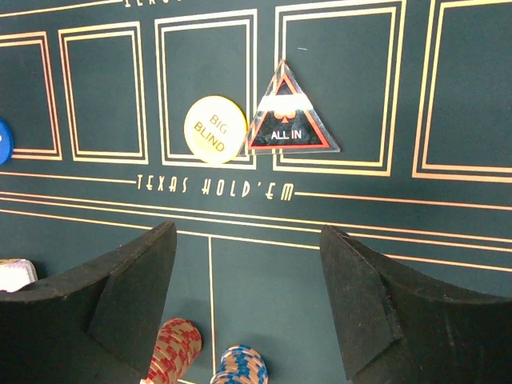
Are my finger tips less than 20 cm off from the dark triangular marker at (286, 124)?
Yes.
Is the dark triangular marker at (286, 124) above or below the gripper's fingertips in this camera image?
Above.
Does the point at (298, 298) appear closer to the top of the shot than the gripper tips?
No.
